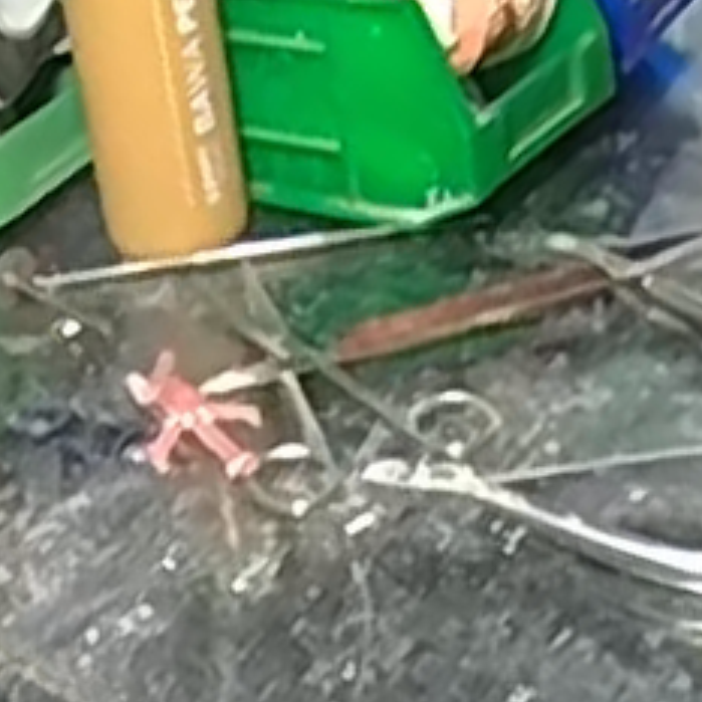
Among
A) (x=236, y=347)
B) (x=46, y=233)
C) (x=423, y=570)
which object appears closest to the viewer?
(x=423, y=570)

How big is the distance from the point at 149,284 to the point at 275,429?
10.7cm

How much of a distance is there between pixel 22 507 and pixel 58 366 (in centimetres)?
7.7

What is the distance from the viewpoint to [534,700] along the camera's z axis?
416 millimetres

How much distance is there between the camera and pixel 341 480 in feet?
1.63

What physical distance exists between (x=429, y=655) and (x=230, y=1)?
276 millimetres

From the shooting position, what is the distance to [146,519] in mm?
495

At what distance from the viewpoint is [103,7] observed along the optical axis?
1.919ft

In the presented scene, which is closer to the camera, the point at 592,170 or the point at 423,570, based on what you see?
the point at 423,570

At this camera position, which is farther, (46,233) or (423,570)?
(46,233)

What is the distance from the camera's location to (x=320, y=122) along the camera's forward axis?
2.054 feet

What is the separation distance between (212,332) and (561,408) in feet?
0.40

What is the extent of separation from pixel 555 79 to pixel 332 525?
226 millimetres

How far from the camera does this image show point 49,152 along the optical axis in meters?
0.64

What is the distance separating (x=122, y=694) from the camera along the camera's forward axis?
0.43 meters

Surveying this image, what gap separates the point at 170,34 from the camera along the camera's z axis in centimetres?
58.6

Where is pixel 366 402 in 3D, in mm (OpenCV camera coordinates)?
(4, 15, 529)

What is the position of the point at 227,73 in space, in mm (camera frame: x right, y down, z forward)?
(-42, -94, 609)

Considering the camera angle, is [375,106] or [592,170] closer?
[375,106]

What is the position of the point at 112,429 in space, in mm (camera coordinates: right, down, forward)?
(-70, 23, 532)

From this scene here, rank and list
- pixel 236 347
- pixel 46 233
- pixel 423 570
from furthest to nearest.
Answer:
1. pixel 46 233
2. pixel 236 347
3. pixel 423 570

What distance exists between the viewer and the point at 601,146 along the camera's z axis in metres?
0.68
